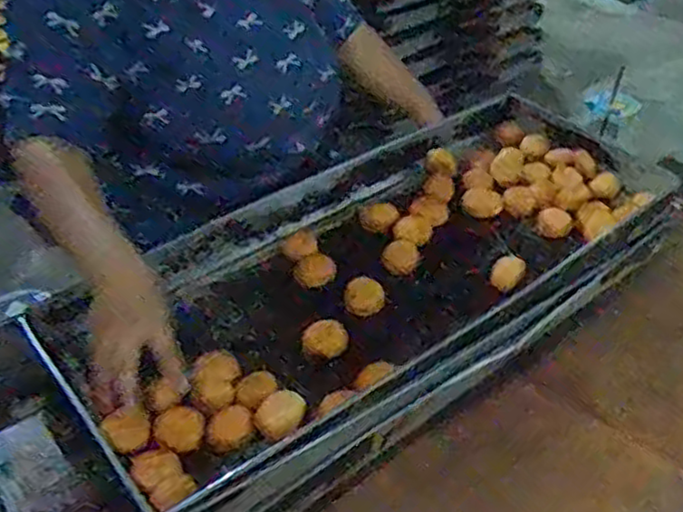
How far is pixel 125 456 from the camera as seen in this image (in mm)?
754

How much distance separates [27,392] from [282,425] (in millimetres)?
335

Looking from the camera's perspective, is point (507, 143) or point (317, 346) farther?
point (507, 143)

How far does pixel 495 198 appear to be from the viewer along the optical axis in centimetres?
105.5

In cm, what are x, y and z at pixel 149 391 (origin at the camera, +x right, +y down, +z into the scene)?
(-20.2, 14.4, 77.4)

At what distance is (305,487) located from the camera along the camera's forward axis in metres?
0.757

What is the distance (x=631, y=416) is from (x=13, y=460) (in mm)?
734

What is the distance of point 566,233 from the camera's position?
1.024 meters

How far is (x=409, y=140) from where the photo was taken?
115.0cm

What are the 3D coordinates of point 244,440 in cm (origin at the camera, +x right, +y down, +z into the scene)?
(-10.2, 19.6, 76.4)

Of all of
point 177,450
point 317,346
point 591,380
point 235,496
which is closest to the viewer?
point 235,496

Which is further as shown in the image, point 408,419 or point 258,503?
point 408,419

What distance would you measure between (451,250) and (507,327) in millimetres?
200

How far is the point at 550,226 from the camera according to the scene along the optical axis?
1014mm

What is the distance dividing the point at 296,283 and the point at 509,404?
1.082 ft

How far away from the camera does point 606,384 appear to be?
0.960 meters

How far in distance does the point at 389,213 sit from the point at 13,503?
60.3cm

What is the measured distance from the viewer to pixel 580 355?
3.263ft

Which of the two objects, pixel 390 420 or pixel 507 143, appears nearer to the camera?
pixel 390 420

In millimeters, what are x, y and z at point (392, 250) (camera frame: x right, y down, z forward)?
(74, -8, 1018)

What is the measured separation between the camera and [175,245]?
95.7 cm

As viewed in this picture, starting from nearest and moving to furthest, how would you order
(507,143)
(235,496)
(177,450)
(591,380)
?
(235,496) → (177,450) → (591,380) → (507,143)

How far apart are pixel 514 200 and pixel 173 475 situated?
62.7 cm
